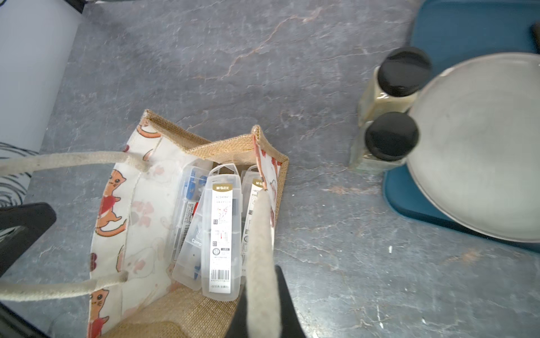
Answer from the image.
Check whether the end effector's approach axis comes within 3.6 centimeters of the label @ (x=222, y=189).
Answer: No.
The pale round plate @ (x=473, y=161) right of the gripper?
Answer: Yes.
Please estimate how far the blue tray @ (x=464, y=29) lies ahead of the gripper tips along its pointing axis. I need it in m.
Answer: Looks like 0.252 meters.
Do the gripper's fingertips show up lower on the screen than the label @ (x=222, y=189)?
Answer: Yes.
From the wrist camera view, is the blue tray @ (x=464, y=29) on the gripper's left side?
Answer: No.
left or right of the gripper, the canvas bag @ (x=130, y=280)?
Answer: Left, judging by the image.
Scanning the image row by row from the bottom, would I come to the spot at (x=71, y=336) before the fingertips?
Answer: Yes.
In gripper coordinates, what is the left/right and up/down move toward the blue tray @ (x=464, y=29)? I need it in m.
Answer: Aligning the claw with the blue tray @ (x=464, y=29) in gripper coordinates takes 0.272 meters to the right and 0.131 meters up.
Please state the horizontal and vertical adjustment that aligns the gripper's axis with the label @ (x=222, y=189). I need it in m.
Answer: The in-plane displacement from the gripper axis to the label @ (x=222, y=189) amounts to 0.051 meters to the left and 0.029 meters down.
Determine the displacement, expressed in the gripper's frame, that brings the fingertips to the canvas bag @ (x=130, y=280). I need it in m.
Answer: It's 0.140 meters to the left, 0.095 meters down and 0.062 meters forward.
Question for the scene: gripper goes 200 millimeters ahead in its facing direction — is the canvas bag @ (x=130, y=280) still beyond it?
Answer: No.
